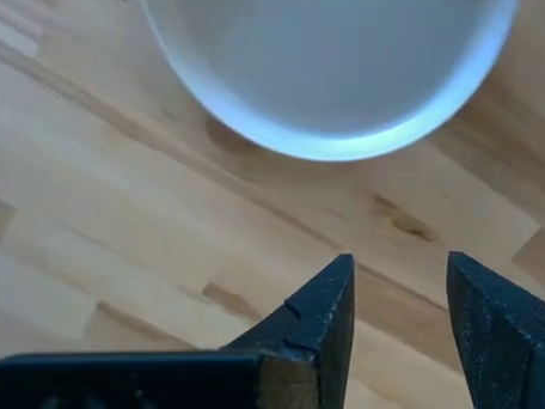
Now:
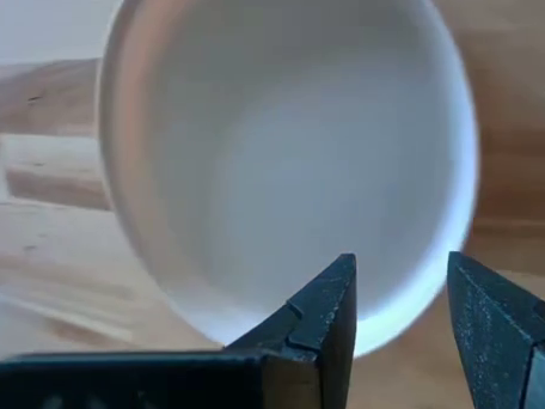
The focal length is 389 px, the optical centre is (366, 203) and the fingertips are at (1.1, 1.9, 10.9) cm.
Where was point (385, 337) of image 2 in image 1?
[342, 157]
